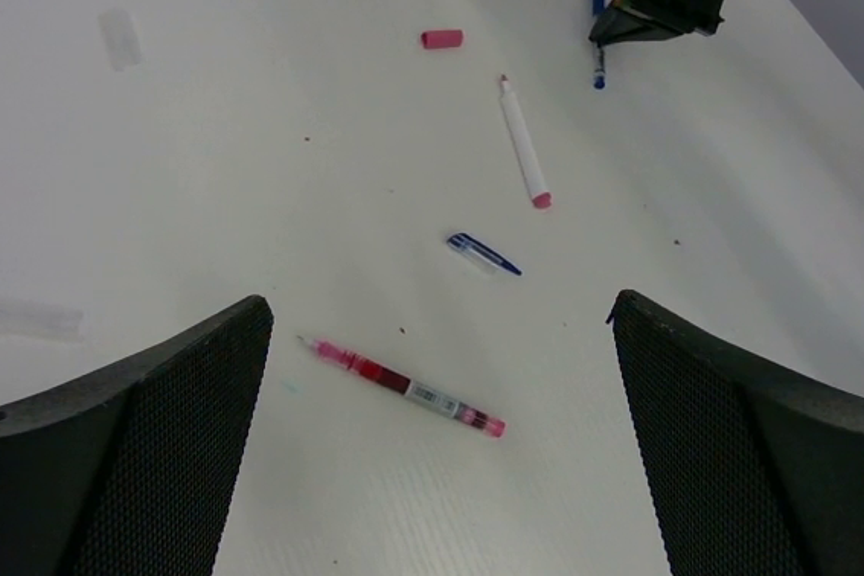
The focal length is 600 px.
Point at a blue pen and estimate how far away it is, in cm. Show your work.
Location: (467, 244)
Endpoints: (451, 235), (516, 275)
Size in pixels = sqrt((516 - 451)^2 + (275 - 235)^2) = 76 px
True size ≈ 4.9 cm
Depth = focal length * true size / size in pixels = 600 * 4.9 / 76 = 38.7 cm
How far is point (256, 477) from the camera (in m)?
0.289
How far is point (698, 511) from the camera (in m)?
0.099
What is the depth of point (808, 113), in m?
0.559
